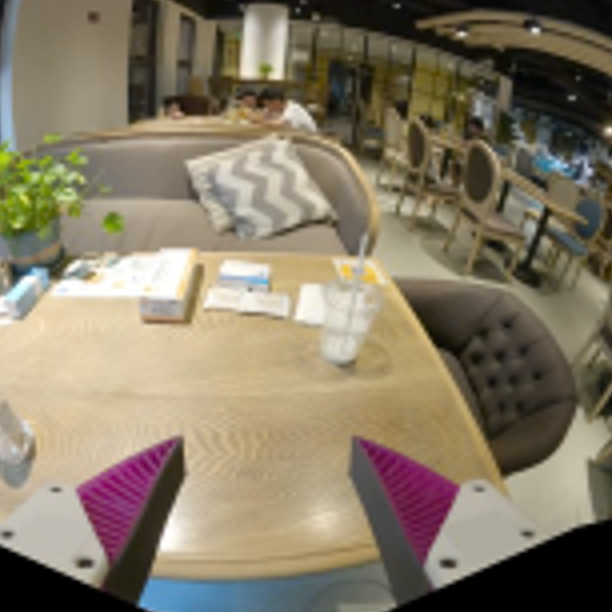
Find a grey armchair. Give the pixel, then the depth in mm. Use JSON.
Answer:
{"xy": [502, 362], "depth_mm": 834}

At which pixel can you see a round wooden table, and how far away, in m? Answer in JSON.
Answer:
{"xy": [202, 406], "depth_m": 0.422}

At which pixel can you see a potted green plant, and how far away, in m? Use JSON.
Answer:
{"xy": [22, 194], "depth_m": 0.450}

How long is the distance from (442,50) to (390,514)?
6728mm

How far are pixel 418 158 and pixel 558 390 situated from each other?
2496 mm

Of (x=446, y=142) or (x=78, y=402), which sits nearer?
(x=78, y=402)

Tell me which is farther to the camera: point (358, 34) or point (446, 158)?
point (358, 34)

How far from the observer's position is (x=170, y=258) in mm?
597

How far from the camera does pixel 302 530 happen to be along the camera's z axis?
31.1 centimetres

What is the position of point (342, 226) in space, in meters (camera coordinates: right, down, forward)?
(0.149, -0.322, 1.385)

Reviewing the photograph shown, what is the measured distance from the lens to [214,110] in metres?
3.391

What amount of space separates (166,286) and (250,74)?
192.58 inches

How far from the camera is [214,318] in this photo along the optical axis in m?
0.567

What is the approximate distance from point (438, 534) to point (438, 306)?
95.6cm

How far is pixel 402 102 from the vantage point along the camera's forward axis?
5344 mm

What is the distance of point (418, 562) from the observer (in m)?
0.068

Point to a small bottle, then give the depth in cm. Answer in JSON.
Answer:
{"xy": [10, 446], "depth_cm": 26.5}

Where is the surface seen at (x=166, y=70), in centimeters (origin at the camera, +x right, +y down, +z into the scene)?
(-175.1, -316.0, 357.2)

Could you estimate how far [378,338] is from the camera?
58.9 centimetres

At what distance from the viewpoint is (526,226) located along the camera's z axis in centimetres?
365.6

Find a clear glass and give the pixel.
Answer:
(346, 326)

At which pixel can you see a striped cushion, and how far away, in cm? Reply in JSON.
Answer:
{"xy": [270, 186], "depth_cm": 129.8}

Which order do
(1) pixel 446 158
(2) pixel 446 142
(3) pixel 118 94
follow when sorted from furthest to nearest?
1. (1) pixel 446 158
2. (2) pixel 446 142
3. (3) pixel 118 94
